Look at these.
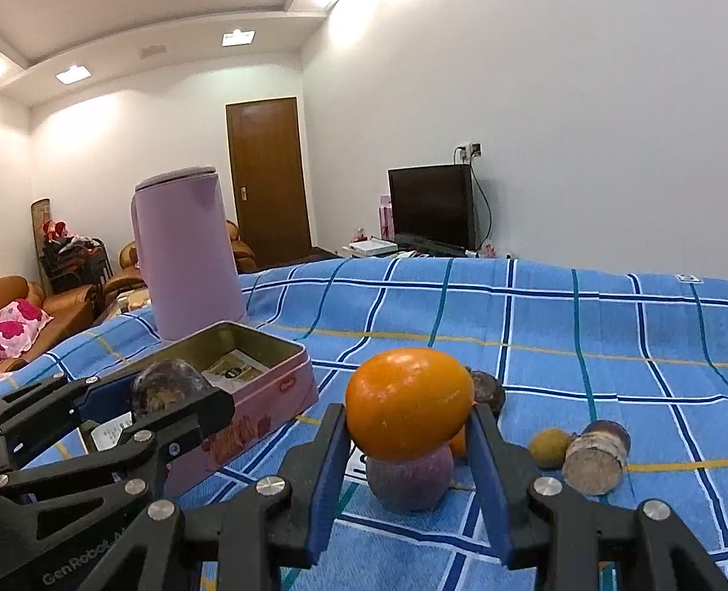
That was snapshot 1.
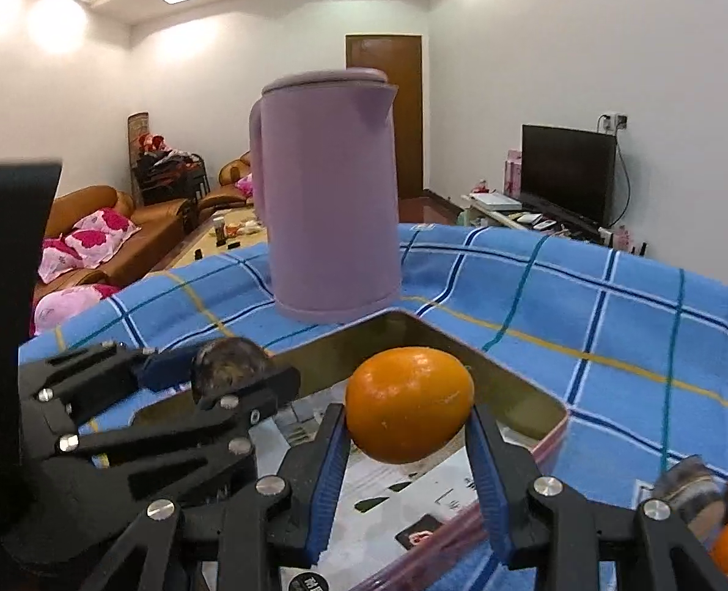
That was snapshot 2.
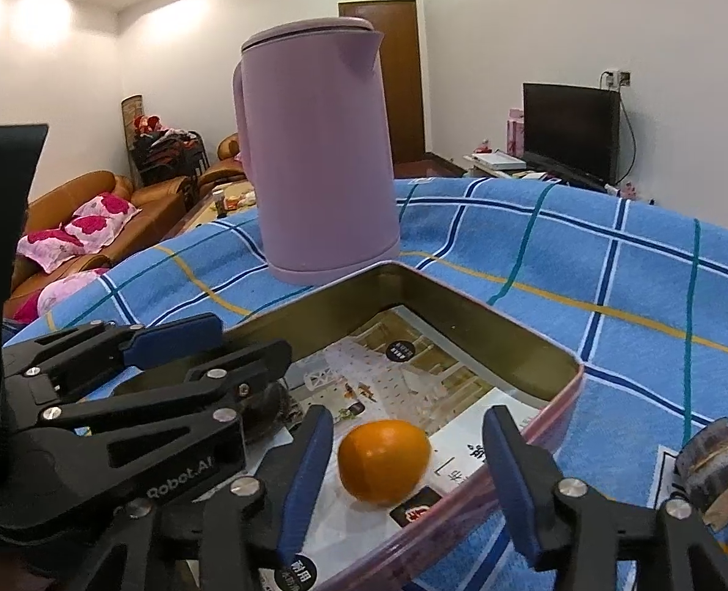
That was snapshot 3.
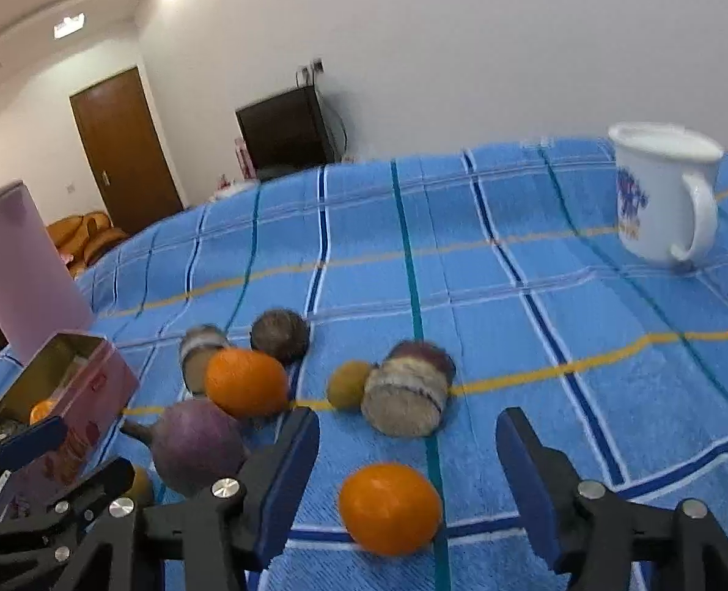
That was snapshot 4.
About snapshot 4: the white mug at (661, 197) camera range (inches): 7.8
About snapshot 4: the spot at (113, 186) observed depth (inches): 135.0
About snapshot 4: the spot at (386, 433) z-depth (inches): 6.8
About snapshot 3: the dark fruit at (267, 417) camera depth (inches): 7.1
